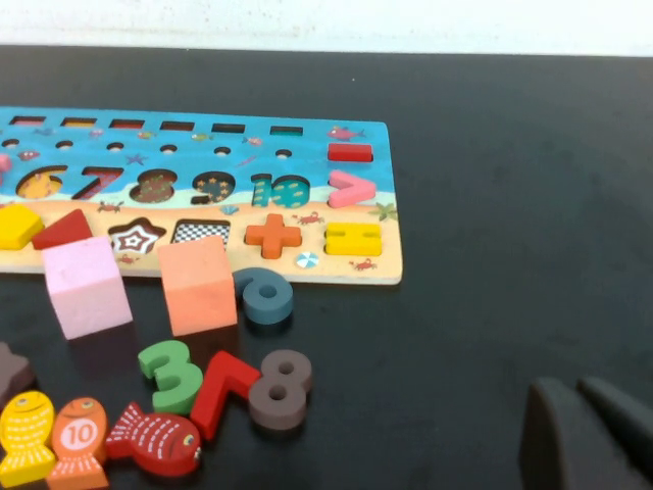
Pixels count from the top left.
Need depth of pixel x=645, y=435 from the camera. Tell me briefly.
The camera sees pixel x=645, y=435 at a depth of 3.5 in.
Report the point-to-point distance between pixel x=308, y=430 and pixel x=599, y=36. Tell me briefly.
As the crow flies, pixel x=308, y=430 to pixel x=599, y=36 is 20.1 in.
Am I right that pixel x=308, y=430 is closer to the camera than pixel x=430, y=99, or not? Write 1 for yes and 0 for no.
1
Straight-line distance, pixel x=645, y=435 to pixel x=423, y=191? Tell me briefly.
distance from pixel x=645, y=435 to pixel x=423, y=191 is roughly 11.7 in
Which of the two, pixel x=423, y=191 or pixel x=171, y=28, is further from the camera? Tell me briefly.
Out of pixel x=423, y=191 and pixel x=171, y=28, the one further from the camera is pixel x=171, y=28.
Depth of pixel x=599, y=36 from the viewer? Tell me briefly.
Looking through the camera, pixel x=599, y=36 is about 23.0 in away.
Compute the norm of the vector from pixel x=430, y=99 to pixel x=171, y=28. Tell me briefly.
The segment joining pixel x=430, y=99 and pixel x=171, y=28 has a length of 10.1 in.
how about pixel x=624, y=457, is it farther than 7 in from the camera
Write 1 for yes and 0 for no.
0
